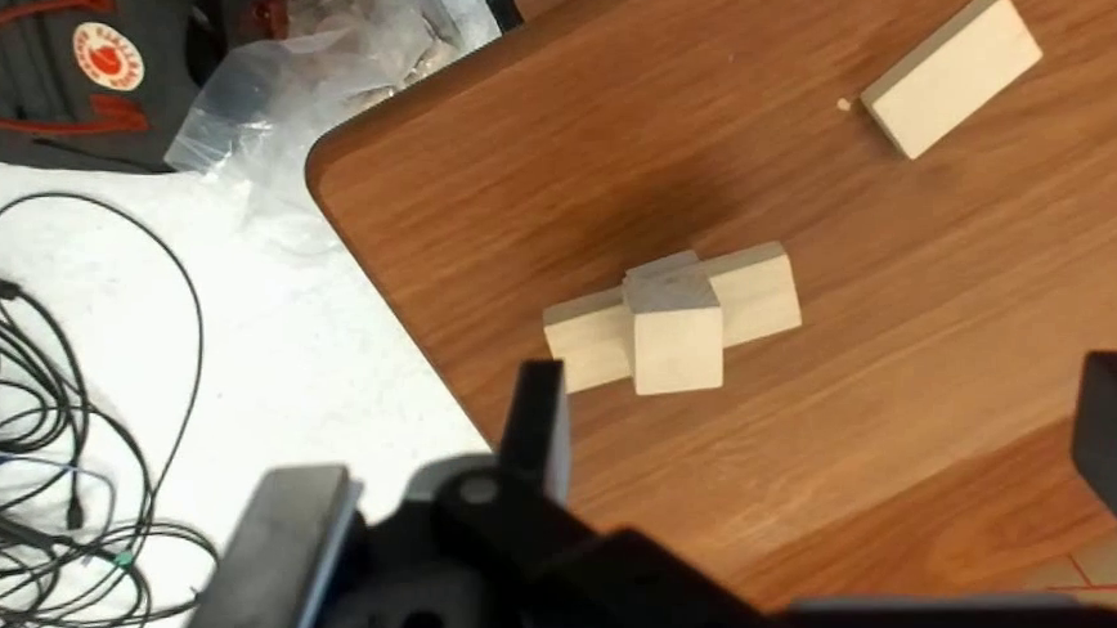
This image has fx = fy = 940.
Q: Could you tell me the width of the light-wood cube at (978,54)? In mm, please. Roughly is fine. Leave out the unit.
A: 31
Q: how long the light-wood cube at (978,54) is? In mm, please. Roughly is fine. Leave out the unit.
A: 59
Q: what depth is the light-wood cube at (978,54) at
In mm, please. Roughly is fine. Leave out the unit.
A: 334
